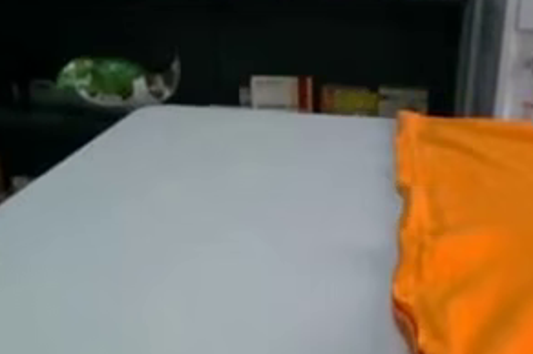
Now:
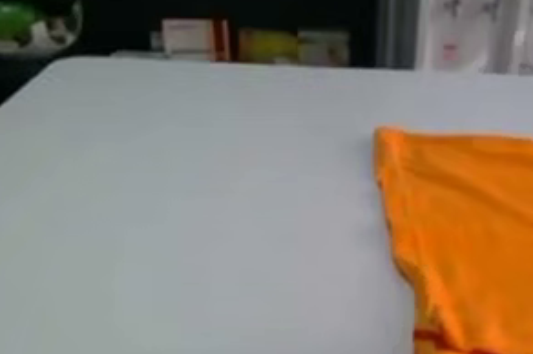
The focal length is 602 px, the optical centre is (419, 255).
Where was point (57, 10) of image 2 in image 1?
[158, 67]
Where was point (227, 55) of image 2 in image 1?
[309, 110]
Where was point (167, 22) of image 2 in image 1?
[255, 79]
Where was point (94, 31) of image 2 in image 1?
[188, 87]
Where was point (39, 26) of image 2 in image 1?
[140, 81]
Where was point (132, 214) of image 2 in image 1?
[183, 262]
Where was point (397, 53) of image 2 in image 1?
[475, 111]
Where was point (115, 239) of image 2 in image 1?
[162, 288]
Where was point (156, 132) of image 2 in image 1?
[221, 178]
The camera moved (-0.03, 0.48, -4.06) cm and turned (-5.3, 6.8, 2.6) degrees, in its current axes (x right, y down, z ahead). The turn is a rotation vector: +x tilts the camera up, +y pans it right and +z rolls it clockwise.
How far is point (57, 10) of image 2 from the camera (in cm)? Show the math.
Same point in image 1: (158, 67)
Lens distortion: too large to triangulate
Depth by eye ≈ 167.4 cm
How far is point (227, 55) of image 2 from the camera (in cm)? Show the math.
Same point in image 1: (309, 110)
Lens distortion: small
Without the rotation = (309, 110) rotated by (5.3, -6.8, -2.6) degrees = (221, 51)
Disparity in x = 221 - 227 = -6 px, too small to triangulate
Depth by eye ≈ 173.4 cm
